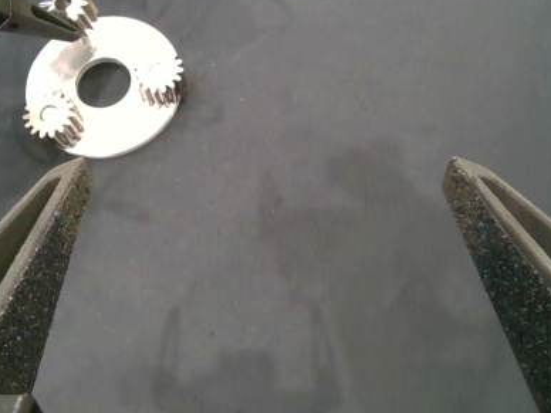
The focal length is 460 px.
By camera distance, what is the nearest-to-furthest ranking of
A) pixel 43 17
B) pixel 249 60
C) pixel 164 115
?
pixel 43 17 → pixel 164 115 → pixel 249 60

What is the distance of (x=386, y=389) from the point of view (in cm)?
33.8

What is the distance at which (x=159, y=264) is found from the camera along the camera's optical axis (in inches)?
13.88

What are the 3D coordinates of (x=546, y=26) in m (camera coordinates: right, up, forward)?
(0.240, 0.162, 0.436)

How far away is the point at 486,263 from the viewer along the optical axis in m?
0.111

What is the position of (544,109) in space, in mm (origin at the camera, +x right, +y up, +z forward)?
(224, 82, 411)

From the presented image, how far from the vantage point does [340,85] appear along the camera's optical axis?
406 mm

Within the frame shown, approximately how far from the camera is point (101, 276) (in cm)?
34.7

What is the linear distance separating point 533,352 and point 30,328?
0.096 metres

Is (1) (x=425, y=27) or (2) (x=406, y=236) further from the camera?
(1) (x=425, y=27)

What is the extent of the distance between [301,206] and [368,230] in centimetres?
5.5

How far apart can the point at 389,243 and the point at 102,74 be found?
0.284 meters

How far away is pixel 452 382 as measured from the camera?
0.343 metres

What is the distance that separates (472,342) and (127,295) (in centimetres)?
25.6

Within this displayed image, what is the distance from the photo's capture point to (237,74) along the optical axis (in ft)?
1.325

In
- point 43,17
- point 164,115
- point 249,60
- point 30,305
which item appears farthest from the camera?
point 249,60

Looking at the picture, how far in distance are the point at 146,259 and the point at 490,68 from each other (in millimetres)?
335

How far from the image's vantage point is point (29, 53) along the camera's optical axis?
39.9cm

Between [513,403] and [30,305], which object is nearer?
[30,305]

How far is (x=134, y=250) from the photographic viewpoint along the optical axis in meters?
0.354

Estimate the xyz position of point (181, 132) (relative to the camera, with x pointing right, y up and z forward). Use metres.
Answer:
(-0.081, 0.063, 0.384)

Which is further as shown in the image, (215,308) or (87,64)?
(87,64)

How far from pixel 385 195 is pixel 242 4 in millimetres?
220
